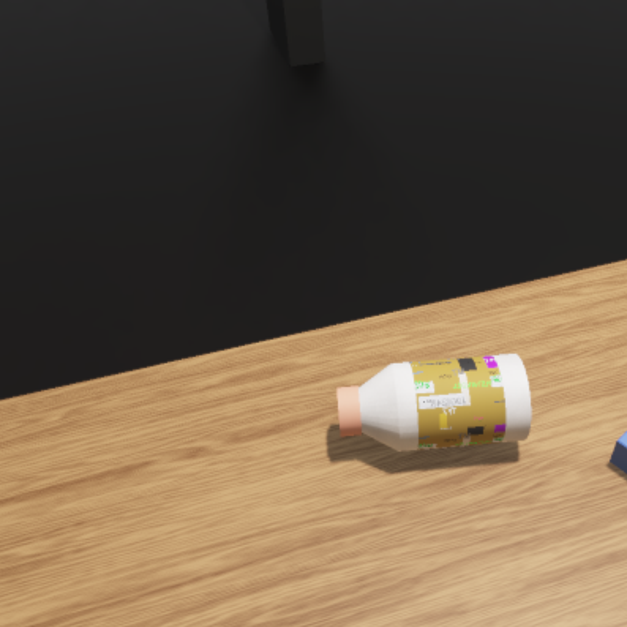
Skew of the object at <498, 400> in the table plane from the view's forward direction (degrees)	87
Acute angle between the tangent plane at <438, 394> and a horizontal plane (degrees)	28
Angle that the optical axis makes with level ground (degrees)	42
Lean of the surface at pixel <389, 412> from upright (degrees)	35
